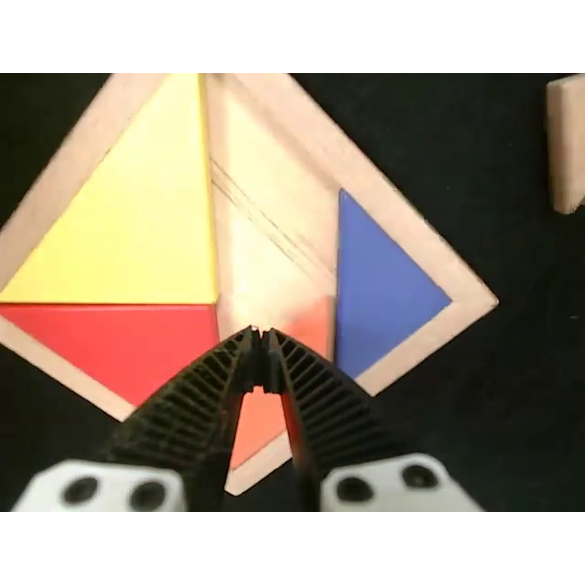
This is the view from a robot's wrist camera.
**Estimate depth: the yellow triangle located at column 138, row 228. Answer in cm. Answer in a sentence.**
It's 12 cm away.

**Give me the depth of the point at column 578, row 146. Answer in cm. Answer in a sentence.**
It's roughly 11 cm from the lens.

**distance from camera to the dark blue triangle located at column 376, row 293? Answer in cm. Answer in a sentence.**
The depth is 13 cm.

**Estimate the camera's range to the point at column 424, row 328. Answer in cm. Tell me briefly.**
14 cm, roughly.

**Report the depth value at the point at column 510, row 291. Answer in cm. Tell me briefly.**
About 14 cm from the camera.

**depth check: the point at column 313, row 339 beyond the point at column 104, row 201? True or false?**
True

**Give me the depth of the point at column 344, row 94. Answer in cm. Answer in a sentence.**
The camera is 11 cm from the point at column 344, row 94.

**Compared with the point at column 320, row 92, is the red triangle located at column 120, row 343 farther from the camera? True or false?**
True

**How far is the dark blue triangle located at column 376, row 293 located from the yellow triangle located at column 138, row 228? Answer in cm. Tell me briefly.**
About 8 cm, straight-line.

